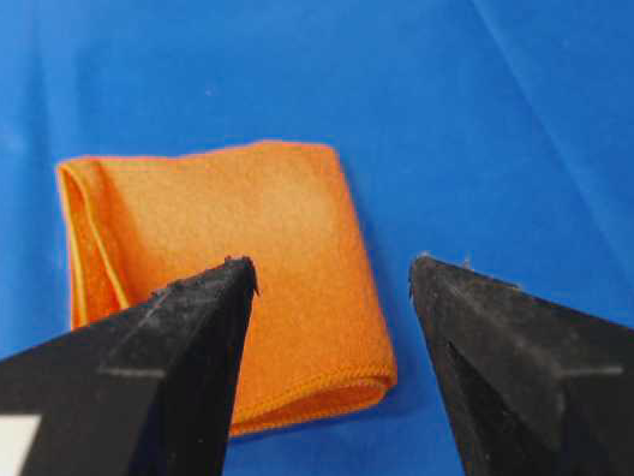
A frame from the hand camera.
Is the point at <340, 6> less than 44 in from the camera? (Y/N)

Y

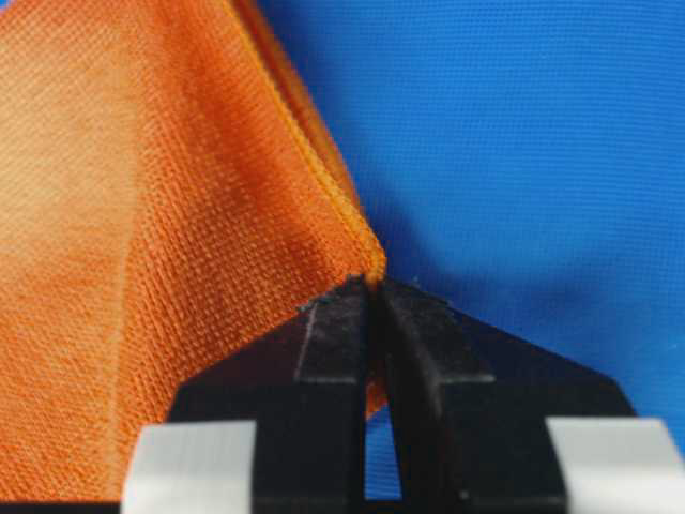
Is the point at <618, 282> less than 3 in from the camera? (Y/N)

N

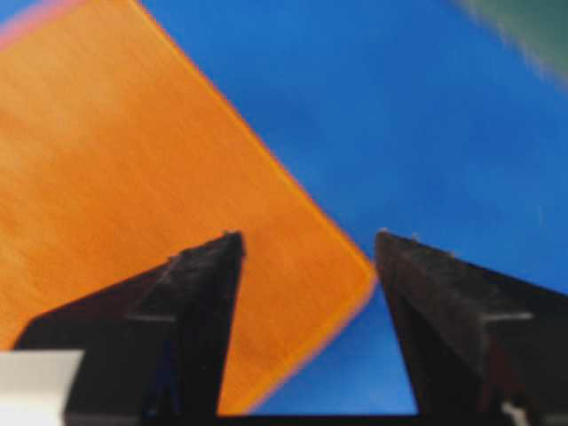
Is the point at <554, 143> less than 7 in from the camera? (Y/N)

N

